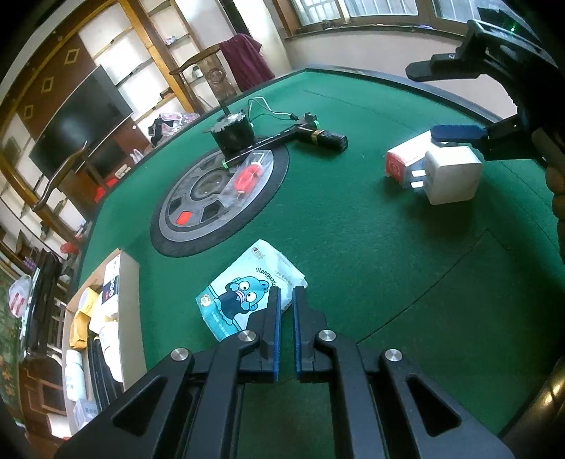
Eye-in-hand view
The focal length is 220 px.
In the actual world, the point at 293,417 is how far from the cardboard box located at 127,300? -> 201 mm
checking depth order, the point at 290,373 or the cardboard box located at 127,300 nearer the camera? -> The point at 290,373
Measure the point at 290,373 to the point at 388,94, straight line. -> 423 mm
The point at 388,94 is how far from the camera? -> 288 mm
